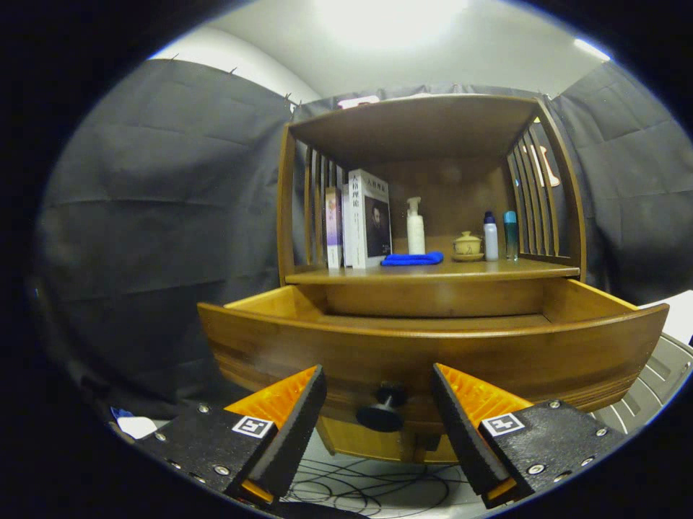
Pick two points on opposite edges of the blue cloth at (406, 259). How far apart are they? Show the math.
True size: about 14.4 cm
Edge pixels: (382, 261), (443, 257)
Apparent size = sqrt((443 - 382)^2 + (261 - 257)^2) = 61 px
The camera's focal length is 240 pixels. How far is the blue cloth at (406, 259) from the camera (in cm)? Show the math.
Distance from the camera = focal length * true size / apparent size = 240 * 14.4 / 61 = 56.7 cm
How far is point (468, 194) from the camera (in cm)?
62.3
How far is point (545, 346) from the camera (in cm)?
13.4
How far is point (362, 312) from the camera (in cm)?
50.3
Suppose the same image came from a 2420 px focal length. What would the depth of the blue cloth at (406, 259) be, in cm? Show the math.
Distance from the camera = focal length * true size / apparent size = 2420 * 14.4 / 61 = 571.3 cm
